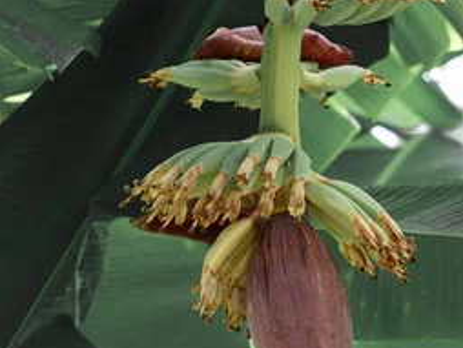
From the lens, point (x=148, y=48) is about 2.4 m away.
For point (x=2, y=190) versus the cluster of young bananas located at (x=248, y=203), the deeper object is point (x=2, y=190).
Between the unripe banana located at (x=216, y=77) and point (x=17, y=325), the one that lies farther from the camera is point (x=17, y=325).
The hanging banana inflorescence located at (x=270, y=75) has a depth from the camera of 1.5 m.
